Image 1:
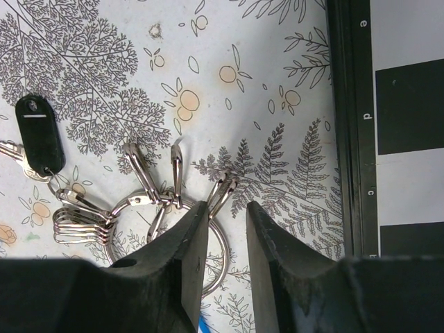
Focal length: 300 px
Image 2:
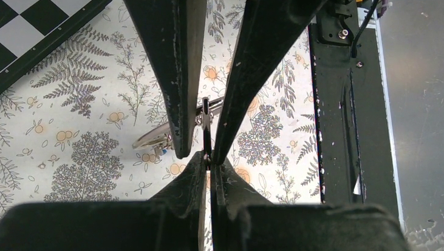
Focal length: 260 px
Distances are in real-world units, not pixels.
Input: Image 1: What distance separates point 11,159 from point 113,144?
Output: Around 7.5 cm.
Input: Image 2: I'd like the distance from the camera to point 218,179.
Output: Estimated at 9.7 cm.
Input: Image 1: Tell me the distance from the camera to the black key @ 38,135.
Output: 17.9 cm or so.
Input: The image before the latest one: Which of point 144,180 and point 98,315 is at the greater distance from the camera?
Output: Point 144,180 is deeper.
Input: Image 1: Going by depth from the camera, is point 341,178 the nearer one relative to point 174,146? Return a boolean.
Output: True
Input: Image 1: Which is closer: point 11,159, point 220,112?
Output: Closer: point 220,112
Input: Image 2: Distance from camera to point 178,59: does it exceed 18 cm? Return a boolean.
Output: False
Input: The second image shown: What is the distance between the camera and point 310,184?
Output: About 35.5 cm.
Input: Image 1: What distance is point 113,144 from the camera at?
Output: 17.5 cm, roughly.
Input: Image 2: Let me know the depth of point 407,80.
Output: 43.2 cm from the camera.
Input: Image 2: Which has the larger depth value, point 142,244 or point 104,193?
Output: Point 104,193 is further.
